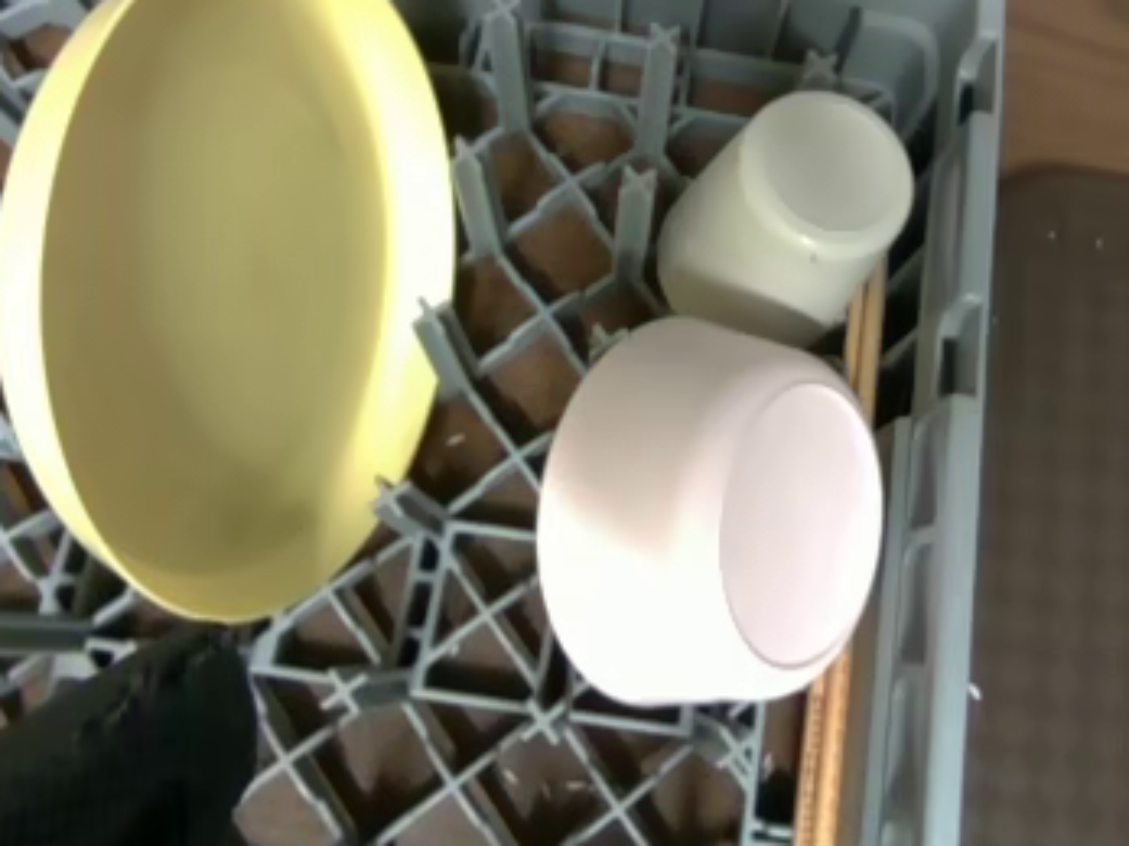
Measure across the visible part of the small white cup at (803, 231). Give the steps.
True size: about 6.3 cm
Edge pixels: (706, 166), (871, 276)
Apparent size = sqrt((871 - 706)^2 + (276 - 166)^2) = 198 px
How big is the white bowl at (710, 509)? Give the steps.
True size: about 10.6 cm
Edge pixels: (710, 323), (710, 701)
Apparent size = 701 - 323 = 378 px
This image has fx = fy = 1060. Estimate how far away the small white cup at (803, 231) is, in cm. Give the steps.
Depth = focal length * true size / apparent size = 1060 * 6.3 / 198 = 33.7 cm
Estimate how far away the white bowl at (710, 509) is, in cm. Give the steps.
Depth = focal length * true size / apparent size = 1060 * 10.6 / 378 = 29.7 cm
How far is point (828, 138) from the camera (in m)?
0.327
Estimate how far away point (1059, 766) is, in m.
0.374
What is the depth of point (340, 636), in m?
0.357
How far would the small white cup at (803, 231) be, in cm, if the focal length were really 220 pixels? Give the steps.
Depth = focal length * true size / apparent size = 220 * 6.3 / 198 = 7.0 cm
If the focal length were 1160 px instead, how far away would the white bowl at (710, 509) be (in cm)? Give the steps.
Depth = focal length * true size / apparent size = 1160 * 10.6 / 378 = 32.5 cm
